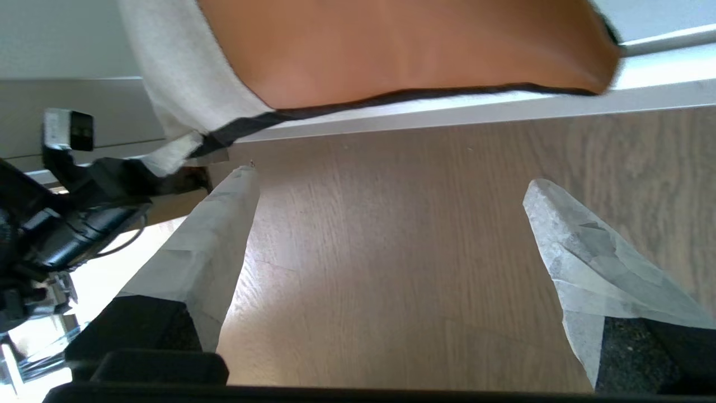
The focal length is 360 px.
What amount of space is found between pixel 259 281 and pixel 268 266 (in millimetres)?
59

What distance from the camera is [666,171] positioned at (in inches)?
10.05

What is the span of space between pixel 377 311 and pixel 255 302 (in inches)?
13.87

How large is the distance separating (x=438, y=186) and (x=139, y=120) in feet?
1.397

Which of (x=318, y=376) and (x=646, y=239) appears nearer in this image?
(x=646, y=239)

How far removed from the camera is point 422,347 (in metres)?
0.462

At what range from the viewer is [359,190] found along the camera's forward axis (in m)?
0.461

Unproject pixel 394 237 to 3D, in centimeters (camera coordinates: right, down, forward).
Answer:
(4.0, 4.1, 44.4)

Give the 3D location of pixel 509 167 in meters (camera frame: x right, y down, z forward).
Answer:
(0.135, -0.033, 0.328)

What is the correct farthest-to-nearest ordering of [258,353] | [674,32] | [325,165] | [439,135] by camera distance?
[258,353]
[325,165]
[439,135]
[674,32]

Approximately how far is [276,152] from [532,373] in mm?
443

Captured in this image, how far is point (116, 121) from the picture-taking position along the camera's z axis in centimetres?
48.3

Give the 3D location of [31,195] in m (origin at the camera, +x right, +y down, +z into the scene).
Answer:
(-0.319, -0.008, 0.342)

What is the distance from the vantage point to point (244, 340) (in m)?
0.836

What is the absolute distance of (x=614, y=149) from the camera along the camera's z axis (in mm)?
272

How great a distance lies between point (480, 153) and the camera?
342mm

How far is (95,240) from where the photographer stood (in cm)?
36.3

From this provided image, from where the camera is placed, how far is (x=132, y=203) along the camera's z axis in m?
0.361

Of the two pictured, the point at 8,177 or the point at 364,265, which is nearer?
the point at 8,177

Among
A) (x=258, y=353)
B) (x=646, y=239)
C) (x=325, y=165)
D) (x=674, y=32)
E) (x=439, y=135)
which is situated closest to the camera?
(x=674, y=32)

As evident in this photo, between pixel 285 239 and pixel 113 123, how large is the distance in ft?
0.968

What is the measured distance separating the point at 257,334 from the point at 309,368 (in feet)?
0.586

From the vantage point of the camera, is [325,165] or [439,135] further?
[325,165]
